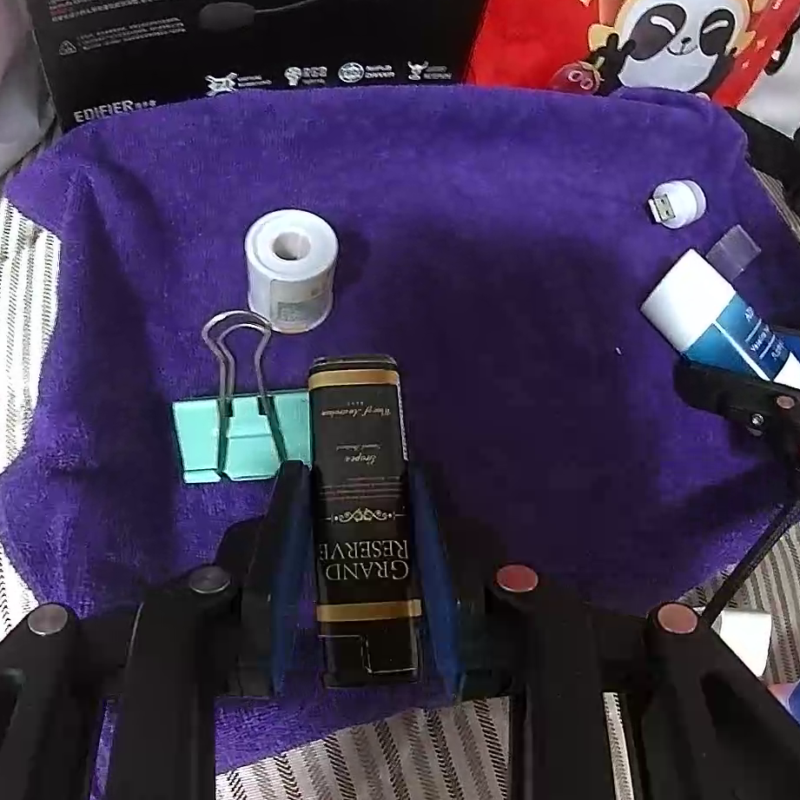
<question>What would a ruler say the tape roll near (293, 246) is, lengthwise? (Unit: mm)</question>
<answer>approx. 41 mm</answer>
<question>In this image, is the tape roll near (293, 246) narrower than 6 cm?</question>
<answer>yes</answer>
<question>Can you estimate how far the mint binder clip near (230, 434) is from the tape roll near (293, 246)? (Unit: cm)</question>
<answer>approx. 6.3 cm</answer>
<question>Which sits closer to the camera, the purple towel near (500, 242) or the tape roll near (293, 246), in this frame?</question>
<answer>the tape roll</answer>
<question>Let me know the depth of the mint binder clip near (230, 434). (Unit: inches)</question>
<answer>approx. 5.8 in</answer>
